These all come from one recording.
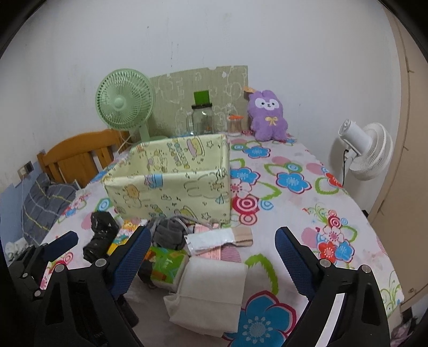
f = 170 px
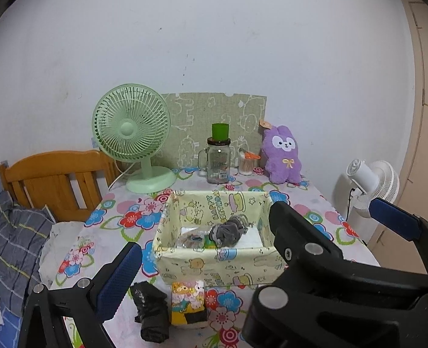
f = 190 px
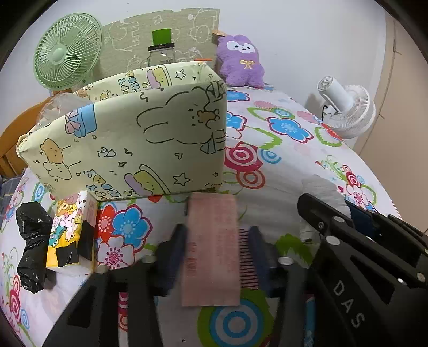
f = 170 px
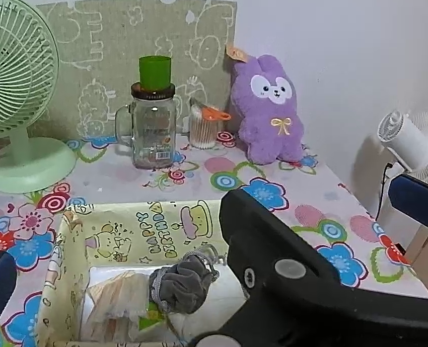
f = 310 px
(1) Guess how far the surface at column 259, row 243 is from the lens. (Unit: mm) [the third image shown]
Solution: From the lens, the surface at column 259, row 243 is about 94 millimeters away.
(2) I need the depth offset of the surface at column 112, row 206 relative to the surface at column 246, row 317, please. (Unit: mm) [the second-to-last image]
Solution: The camera's distance to the surface at column 112, row 206 is greater than its distance to the surface at column 246, row 317 by 55 millimeters.
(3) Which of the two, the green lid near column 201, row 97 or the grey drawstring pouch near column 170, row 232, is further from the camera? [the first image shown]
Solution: Checking the green lid near column 201, row 97 against the grey drawstring pouch near column 170, row 232, the farther from the camera turns out to be the green lid.
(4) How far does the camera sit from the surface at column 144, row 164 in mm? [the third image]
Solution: From where the picture was taken, the surface at column 144, row 164 is about 112 millimeters away.
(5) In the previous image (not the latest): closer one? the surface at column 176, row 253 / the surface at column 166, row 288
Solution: Of the surface at column 176, row 253 and the surface at column 166, row 288, the one in front from the camera's view is the surface at column 166, row 288.
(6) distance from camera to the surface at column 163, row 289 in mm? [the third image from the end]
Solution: The surface at column 163, row 289 sits 257 millimeters from the camera.
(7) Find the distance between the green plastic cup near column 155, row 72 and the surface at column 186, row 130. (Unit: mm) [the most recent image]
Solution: The direct distance between the green plastic cup near column 155, row 72 and the surface at column 186, row 130 works out to 206 millimeters.
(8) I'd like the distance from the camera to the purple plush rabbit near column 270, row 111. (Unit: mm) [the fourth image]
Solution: The depth of the purple plush rabbit near column 270, row 111 is 558 millimeters.
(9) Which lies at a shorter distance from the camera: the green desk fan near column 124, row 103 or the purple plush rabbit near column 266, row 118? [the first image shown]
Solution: Comparing the green desk fan near column 124, row 103 and the purple plush rabbit near column 266, row 118, the smaller distance from the camera belongs to the green desk fan.
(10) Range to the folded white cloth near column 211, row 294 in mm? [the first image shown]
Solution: The folded white cloth near column 211, row 294 sits 138 millimeters from the camera.
